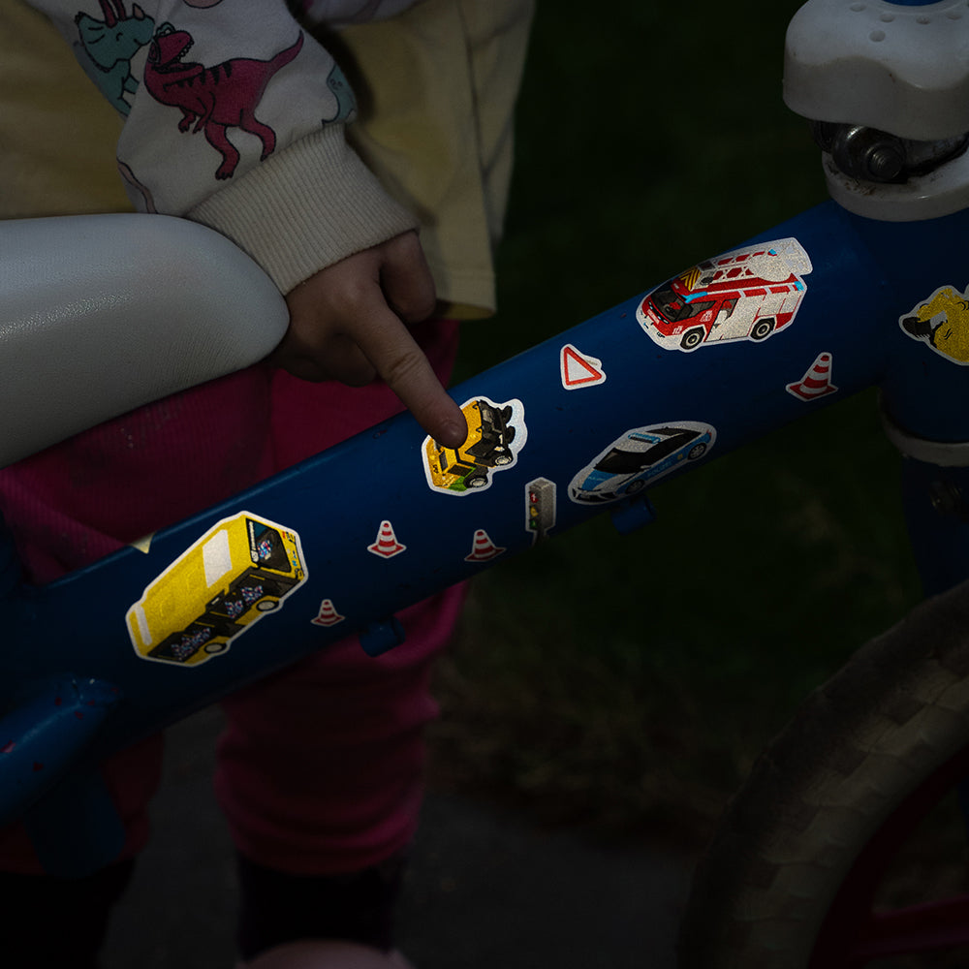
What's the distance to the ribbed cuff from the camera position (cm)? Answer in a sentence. The ribbed cuff sits 62.3 centimetres from the camera.
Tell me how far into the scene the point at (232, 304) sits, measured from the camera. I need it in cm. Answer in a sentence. The distance from the camera to the point at (232, 304) is 59.6 centimetres.
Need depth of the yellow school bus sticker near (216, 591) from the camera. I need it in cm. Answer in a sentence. From the look of it, the yellow school bus sticker near (216, 591) is 63.2 centimetres from the camera.
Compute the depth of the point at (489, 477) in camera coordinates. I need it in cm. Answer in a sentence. The distance from the camera to the point at (489, 477) is 62.0 centimetres.
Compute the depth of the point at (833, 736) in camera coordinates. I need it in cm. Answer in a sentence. The point at (833, 736) sits 63.0 centimetres from the camera.
